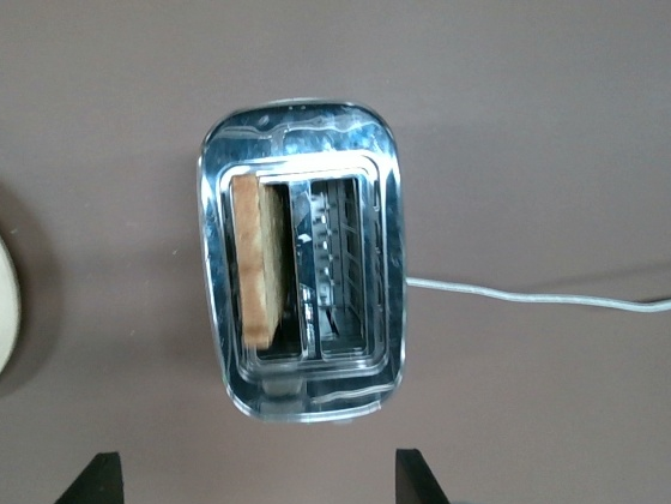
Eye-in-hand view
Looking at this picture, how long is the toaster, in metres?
0.248 metres

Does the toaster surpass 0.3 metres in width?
no

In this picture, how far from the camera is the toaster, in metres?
0.375 metres

